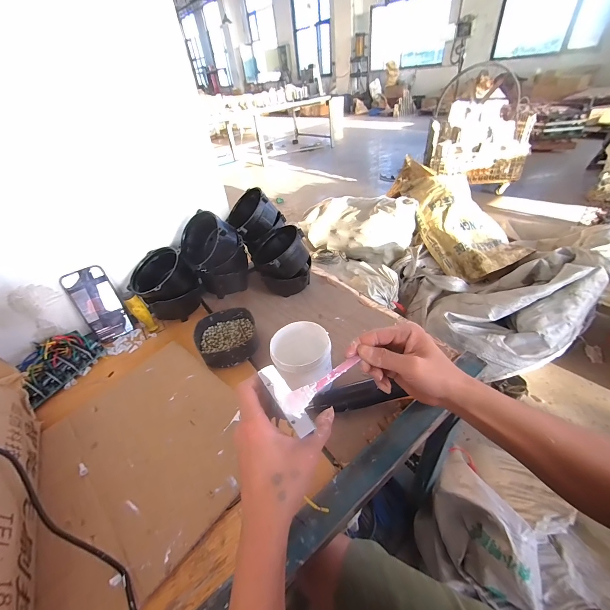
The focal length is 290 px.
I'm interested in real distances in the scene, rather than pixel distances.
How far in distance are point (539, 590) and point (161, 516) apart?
33.43 inches

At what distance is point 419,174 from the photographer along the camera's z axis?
1.963m

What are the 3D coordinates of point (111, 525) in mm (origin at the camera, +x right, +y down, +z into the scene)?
(-251, 285, 369)

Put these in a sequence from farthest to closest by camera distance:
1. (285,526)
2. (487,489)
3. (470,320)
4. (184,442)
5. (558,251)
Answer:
(558,251), (470,320), (487,489), (184,442), (285,526)

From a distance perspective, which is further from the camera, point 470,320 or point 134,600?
point 470,320

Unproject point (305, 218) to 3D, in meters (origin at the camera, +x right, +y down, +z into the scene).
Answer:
(0.001, -0.580, 1.918)

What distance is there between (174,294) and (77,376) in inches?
9.79

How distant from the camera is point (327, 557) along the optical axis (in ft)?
1.563

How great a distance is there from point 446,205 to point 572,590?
1.508 m

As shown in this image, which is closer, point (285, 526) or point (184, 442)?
point (285, 526)

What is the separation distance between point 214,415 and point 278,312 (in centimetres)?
27.4

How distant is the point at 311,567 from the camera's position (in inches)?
18.95

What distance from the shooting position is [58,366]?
582 mm

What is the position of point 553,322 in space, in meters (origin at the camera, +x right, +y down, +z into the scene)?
(0.979, 0.069, 1.125)

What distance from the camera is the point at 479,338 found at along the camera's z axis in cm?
113.8

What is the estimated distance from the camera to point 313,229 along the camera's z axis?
1.874 meters

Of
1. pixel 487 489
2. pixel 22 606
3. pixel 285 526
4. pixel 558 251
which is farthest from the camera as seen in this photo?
pixel 558 251

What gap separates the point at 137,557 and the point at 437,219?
1680 millimetres

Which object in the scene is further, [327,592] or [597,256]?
[597,256]

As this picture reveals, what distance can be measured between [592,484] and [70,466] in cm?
66.8

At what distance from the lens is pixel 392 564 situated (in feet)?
1.504

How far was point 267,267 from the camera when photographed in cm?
65.5

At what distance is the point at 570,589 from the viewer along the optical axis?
0.661 meters
